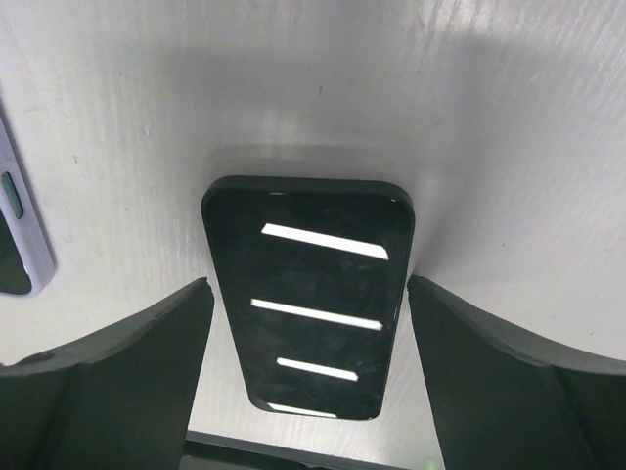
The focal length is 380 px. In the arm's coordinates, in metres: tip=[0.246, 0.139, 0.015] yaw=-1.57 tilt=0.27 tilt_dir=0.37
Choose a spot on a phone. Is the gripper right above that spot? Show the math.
Phone: at (26, 266)
Spot straight below the gripper: (310, 285)
Error right in the picture ≈ -0.115 m
Error up in the picture ≈ 0.004 m
Picture right, in the arm's axes = (cos(yaw), sin(yaw)) = (cos(-1.57), sin(-1.57)) = (0.001, -1.000)
Picture up, in the arm's axes = (-sin(yaw), cos(yaw)) = (1.000, 0.001)
Move = error right × picture right + error up × picture up = -0.115 × (0.001, -1.000) + 0.004 × (1.000, 0.001) = (0.004, 0.115) m
New position = tip + move = (0.246, 0.139) + (0.004, 0.115) = (0.250, 0.254) m
Length of the move = √(0.004² + 0.115²) = 0.115 m
Lined up (within 0.02 m)? 0.115 ≥ 0.02, so no
